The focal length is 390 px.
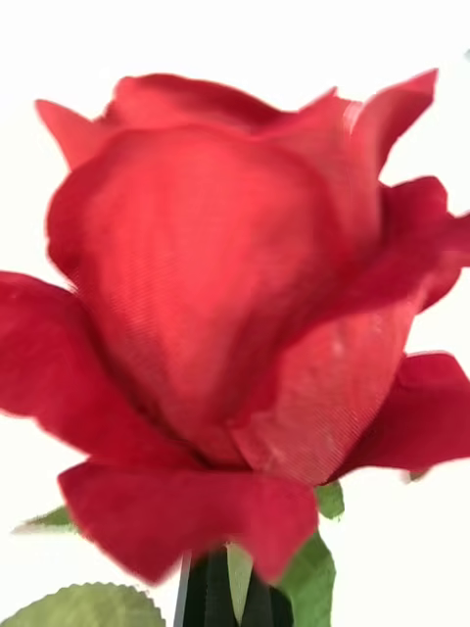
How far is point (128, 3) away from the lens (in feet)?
0.436
